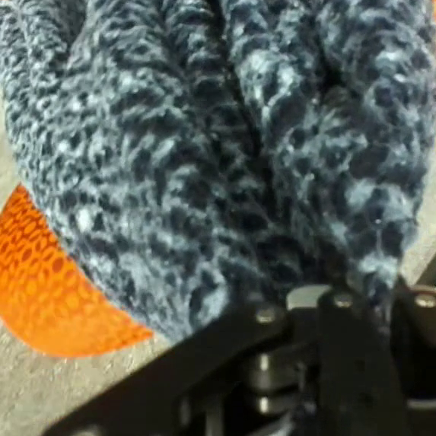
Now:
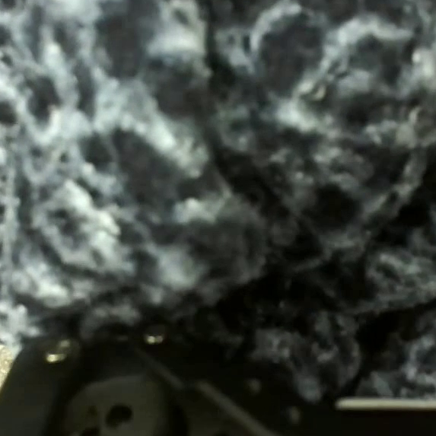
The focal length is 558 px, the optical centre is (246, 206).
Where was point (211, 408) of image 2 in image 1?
on the gripper
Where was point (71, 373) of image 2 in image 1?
on the gripper
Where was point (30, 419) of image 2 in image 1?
on the gripper
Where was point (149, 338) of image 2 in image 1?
on the gripper
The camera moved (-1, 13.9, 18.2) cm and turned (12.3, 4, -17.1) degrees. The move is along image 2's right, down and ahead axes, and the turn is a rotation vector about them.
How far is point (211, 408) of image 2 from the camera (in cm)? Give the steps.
Same point in image 1: it moves with the camera, so can't triangulate
Depth ≈ 9.0 cm
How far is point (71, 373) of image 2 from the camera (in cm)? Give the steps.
Same point in image 1: it moves with the camera, so can't triangulate
Depth ≈ 10.3 cm
